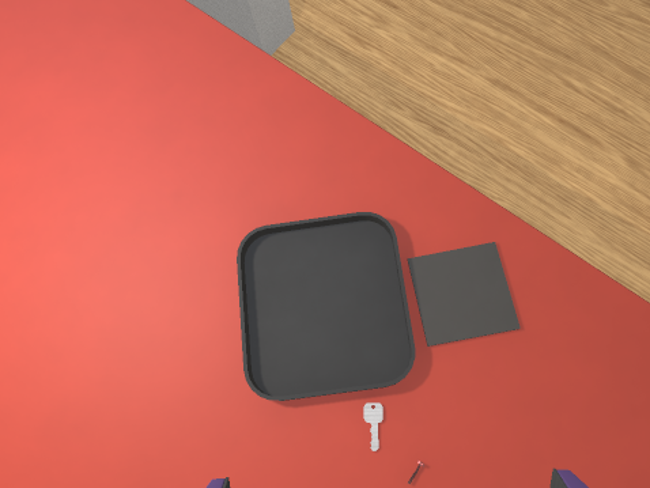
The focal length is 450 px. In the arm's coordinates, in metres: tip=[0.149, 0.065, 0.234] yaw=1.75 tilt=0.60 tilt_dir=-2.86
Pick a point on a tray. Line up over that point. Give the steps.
Tray: pixel (322, 307)
Going straight down, the gripper lands at: (380, 429)
Gap right in the picture: about -0.055 m
Gap up in the picture: about 0.123 m
Picture right, in the arm's axes = (cos(yaw), sin(yaw)) = (cos(1.75), sin(1.75)) = (-0.178, 0.984)
Picture up, in the arm's axes = (-sin(yaw), cos(yaw)) = (-0.984, -0.178)
Move = gap right * picture right + gap up * picture up = -0.055 * (-0.178, 0.984) + 0.123 * (-0.984, -0.178) = (-0.111, -0.076) m
Goal = tip + move = (0.149, 0.065) + (-0.111, -0.076) = (0.038, -0.011) m
Distance to move = sqrt((-0.111)^2 + (-0.076)^2) = 0.135 m
Lined up before the move (within 0.02 m)? 0.135 >= 0.02, so no
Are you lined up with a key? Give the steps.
Key: pixel (374, 420)
Going straight down, the gripper lands at: (380, 429)
Gap right in the picture: about -0.006 m
Gap up in the picture: about 0.008 m
Picture right, in the arm's axes = (cos(yaw), sin(yaw)) = (cos(1.75), sin(1.75)) = (-0.178, 0.984)
Picture up, in the arm's axes = (-sin(yaw), cos(yaw)) = (-0.984, -0.178)
Move = gap right * picture right + gap up * picture up = -0.006 * (-0.178, 0.984) + 0.008 * (-0.984, -0.178) = (-0.007, -0.007) m
Goal = tip + move = (0.149, 0.065) + (-0.007, -0.007) = (0.142, 0.058) m
Distance to move = sqrt((-0.007)^2 + (-0.007)^2) = 0.010 m
Lined up (within 0.02 m)? 0.010 < 0.02, so yes
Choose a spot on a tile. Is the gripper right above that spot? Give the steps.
Tile: pixel (463, 294)
Going straight down, the gripper lands at: (380, 429)
Gap right in the picture: about 0.091 m
Gap up in the picture: about 0.132 m
Picture right, in the arm's axes = (cos(yaw), sin(yaw)) = (cos(1.75), sin(1.75)) = (-0.178, 0.984)
Picture up, in the arm's axes = (-sin(yaw), cos(yaw)) = (-0.984, -0.178)
Move = gap right * picture right + gap up * picture up = 0.091 * (-0.178, 0.984) + 0.132 * (-0.984, -0.178) = (-0.146, 0.066) m
Goal = tip + move = (0.149, 0.065) + (-0.146, 0.066) = (0.003, 0.131) m
Distance to move = sqrt((-0.146)^2 + 0.066^2) = 0.160 m
Lined up (within 0.02 m)? 0.160 >= 0.02, so no
